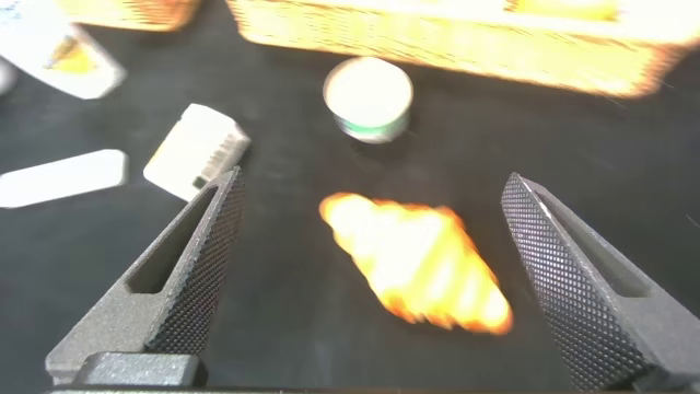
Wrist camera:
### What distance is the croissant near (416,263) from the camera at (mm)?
Somewhere near 248 mm.

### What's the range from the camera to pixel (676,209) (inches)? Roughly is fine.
I'd say 11 in.

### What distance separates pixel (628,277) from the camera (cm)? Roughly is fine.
The depth is 8 cm.

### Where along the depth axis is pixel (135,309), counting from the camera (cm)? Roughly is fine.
Estimated at 7 cm.

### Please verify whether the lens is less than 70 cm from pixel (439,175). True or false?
true

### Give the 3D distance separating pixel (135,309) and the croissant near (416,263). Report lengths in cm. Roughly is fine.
Around 20 cm, point to point.

